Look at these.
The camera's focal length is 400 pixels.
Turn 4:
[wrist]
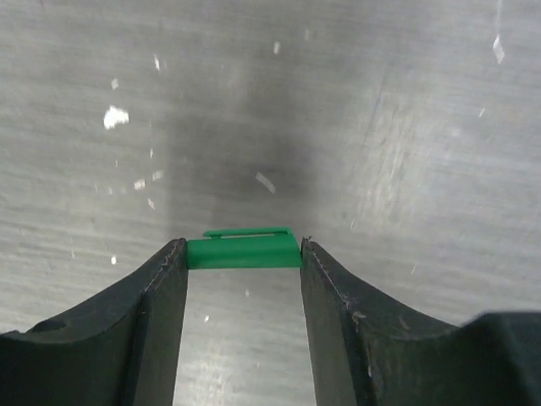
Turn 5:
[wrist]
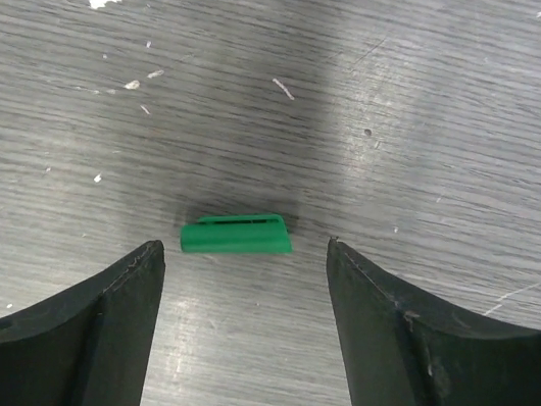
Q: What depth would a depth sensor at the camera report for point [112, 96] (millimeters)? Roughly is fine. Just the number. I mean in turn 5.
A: 136
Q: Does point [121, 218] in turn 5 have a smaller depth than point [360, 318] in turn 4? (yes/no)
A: No.
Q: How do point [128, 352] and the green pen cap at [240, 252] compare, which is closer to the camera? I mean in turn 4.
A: point [128, 352]
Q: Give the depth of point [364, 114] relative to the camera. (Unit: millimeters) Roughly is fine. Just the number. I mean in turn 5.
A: 141
